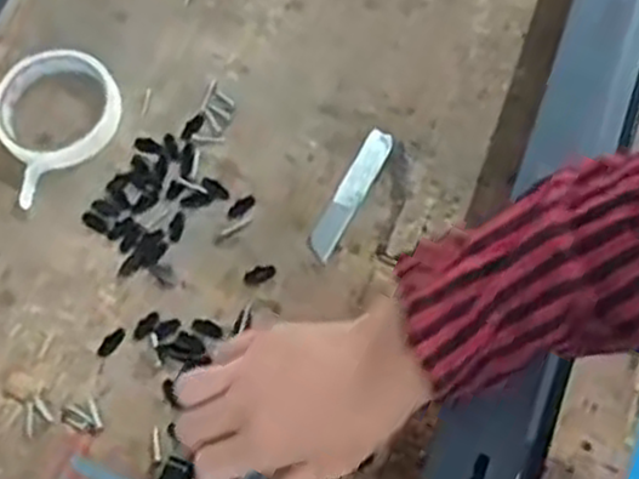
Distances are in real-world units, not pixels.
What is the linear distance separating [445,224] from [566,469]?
7.12 inches

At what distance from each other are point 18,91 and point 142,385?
0.248 metres

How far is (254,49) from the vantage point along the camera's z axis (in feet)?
2.286

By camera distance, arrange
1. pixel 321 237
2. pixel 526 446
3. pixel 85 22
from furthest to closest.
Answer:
pixel 85 22 > pixel 321 237 > pixel 526 446

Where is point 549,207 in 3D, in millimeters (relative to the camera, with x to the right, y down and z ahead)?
(116, -16, 444)

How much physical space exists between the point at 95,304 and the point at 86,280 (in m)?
0.019

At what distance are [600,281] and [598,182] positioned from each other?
52 mm

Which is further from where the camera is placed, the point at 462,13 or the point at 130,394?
the point at 462,13

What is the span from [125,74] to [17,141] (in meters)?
0.094

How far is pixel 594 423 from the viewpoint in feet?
1.879

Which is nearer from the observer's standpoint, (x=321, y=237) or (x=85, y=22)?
(x=321, y=237)

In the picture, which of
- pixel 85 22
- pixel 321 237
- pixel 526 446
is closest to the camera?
pixel 526 446

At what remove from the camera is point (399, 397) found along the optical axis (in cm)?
46.0

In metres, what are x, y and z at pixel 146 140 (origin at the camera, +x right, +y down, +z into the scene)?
(-0.129, -0.074, 0.669)

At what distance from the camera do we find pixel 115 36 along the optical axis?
0.698 meters

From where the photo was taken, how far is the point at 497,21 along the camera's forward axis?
0.678 m

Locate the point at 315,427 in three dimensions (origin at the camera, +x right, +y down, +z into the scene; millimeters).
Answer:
(-2, 99, 471)

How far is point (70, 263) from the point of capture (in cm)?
63.9

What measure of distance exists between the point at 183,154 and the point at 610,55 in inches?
12.67

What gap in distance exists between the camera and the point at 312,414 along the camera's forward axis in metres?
0.469

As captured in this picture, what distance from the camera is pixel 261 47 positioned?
0.697m

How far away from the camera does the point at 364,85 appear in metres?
0.671

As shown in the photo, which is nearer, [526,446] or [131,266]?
[526,446]
